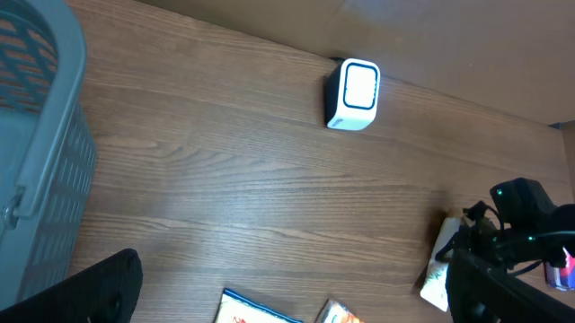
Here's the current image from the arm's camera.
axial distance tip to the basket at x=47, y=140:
11.6 cm.
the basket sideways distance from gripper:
Left by 16.8 cm.
